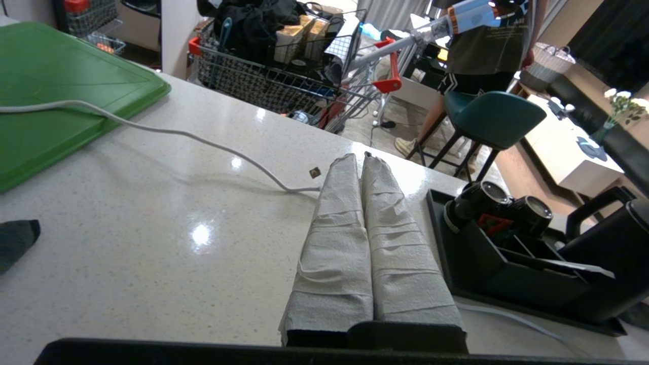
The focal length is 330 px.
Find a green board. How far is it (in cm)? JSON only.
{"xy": [55, 69], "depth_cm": 56.1}
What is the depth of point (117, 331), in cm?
33.6
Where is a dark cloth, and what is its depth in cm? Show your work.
Position in the image: (467, 84)
Edge pixels: (439, 84), (509, 83)
Size in pixels = sqrt((509 - 439)^2 + (84 - 83)^2) = 70 px
Physical size ≈ 39.6 cm
Distance = focal length * physical size / size in pixels = 330 * 39.6 / 70 = 186.7 cm
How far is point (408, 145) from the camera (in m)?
2.37
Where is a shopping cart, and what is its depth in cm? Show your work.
Position in the image: (278, 86)
Edge pixels: (193, 71), (400, 84)
Size in pixels = sqrt((400 - 193)^2 + (84 - 71)^2) = 207 px
Physical size ≈ 72.0 cm
Distance = focal length * physical size / size in pixels = 330 * 72.0 / 207 = 114.8 cm
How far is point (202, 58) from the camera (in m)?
1.09
